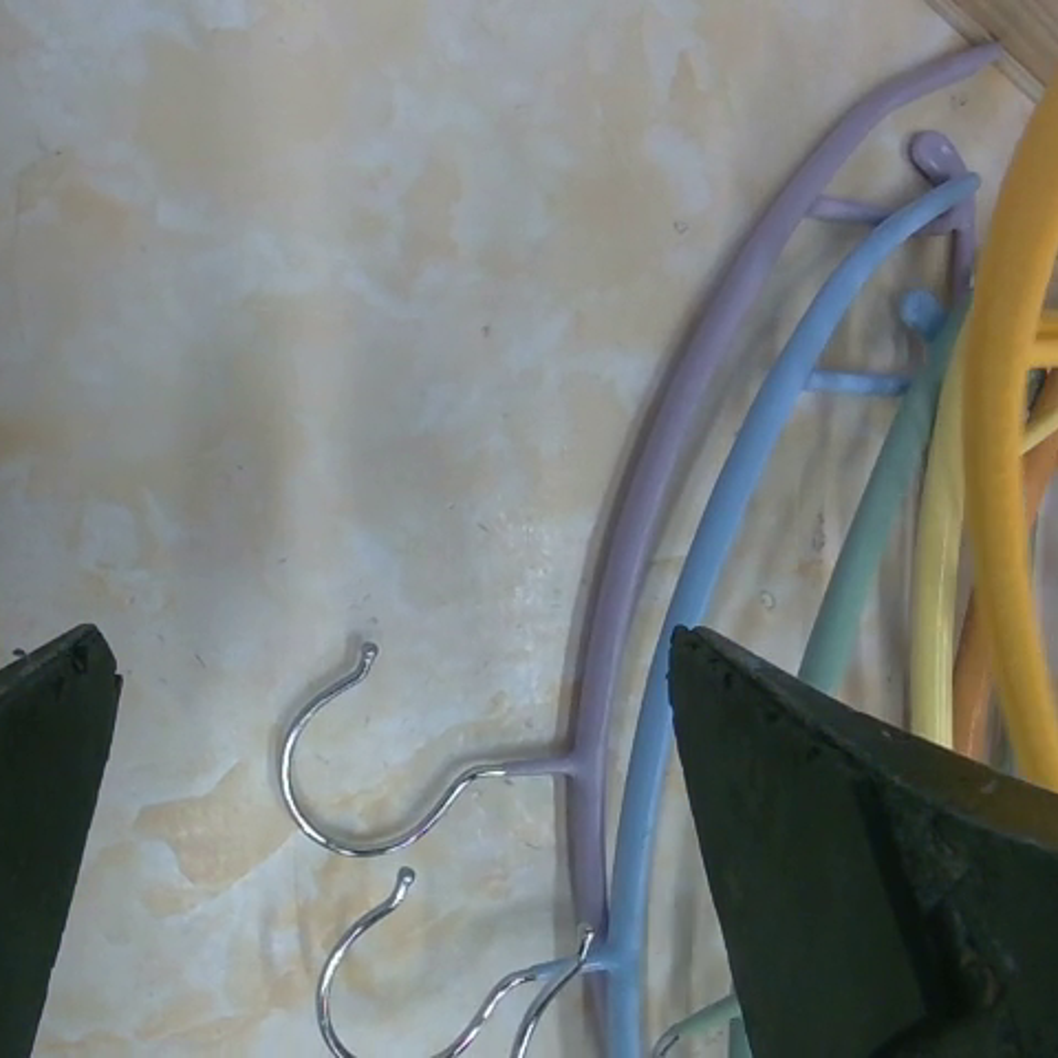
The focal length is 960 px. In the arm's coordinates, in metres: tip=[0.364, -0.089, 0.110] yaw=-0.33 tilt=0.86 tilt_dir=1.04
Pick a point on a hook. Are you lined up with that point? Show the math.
Hook: at (378, 913)
Spot straight below the gripper: (303, 594)
Error right in the image ≈ 0.018 m
Error up in the image ≈ -0.080 m
Image right, in the arm's axes = (cos(yaw), sin(yaw)) = (cos(-0.33), sin(-0.33)) = (0.946, -0.324)
Image up, in the arm's axes = (-sin(yaw), cos(yaw)) = (0.324, 0.946)
Move = error right × image right + error up × image up = 0.018 × (0.946, -0.324) + (-0.080) × (0.324, 0.946) = (-0.009, -0.082) m
Goal = tip + move = (0.364, -0.089) + (-0.009, -0.082) = (0.355, -0.171) m
Length of the move = √((-0.009)² + (-0.082)²) = 0.082 m
Lined up (within 0.02 m)? 0.082 ≥ 0.02, so no
